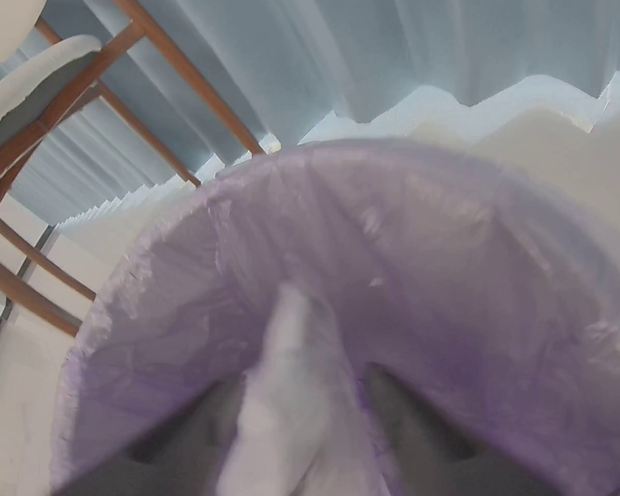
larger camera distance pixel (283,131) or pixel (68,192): Pixel (68,192)
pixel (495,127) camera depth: 348 millimeters
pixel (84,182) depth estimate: 1030 millimeters
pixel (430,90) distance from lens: 423 millimeters
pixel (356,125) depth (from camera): 479 millimeters
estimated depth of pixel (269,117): 485 millimeters
